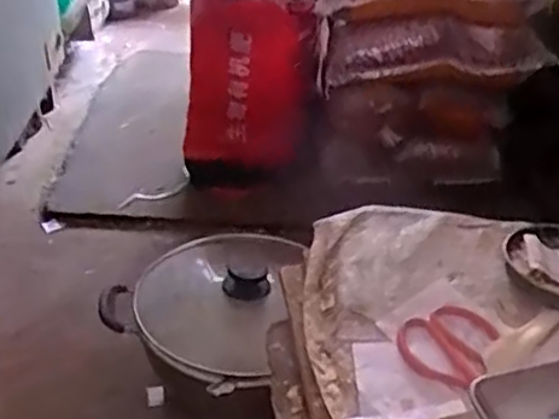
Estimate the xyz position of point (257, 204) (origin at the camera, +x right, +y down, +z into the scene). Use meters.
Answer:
(-0.049, -0.011, 1.695)

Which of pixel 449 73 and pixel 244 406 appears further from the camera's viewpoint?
pixel 449 73

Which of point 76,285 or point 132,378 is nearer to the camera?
point 132,378

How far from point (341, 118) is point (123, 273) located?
21.93 inches

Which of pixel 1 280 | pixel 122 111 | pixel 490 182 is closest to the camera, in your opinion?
pixel 1 280

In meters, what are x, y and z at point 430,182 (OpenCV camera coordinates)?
(0.333, -0.059, 1.638)

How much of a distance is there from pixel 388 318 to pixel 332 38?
2.814 feet

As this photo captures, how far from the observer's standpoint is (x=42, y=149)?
1.825m

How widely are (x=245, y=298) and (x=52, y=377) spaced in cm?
35.3

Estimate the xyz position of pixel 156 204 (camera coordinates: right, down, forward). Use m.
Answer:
(-0.279, -0.011, 1.686)

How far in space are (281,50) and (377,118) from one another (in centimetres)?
24.4

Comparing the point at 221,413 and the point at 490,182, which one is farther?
the point at 490,182

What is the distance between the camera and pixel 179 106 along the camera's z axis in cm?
181.8

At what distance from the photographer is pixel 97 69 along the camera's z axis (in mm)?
2342

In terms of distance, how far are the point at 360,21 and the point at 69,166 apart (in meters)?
0.799

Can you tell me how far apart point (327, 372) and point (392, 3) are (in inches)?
36.42

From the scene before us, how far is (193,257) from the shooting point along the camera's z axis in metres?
1.230

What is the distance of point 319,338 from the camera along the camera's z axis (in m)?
0.741

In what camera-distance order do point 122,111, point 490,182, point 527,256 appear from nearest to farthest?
1. point 527,256
2. point 490,182
3. point 122,111

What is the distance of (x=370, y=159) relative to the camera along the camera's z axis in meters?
1.607

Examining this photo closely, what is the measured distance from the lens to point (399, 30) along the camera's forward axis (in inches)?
57.75

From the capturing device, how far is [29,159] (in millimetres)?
1787

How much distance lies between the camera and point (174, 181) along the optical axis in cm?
170.3
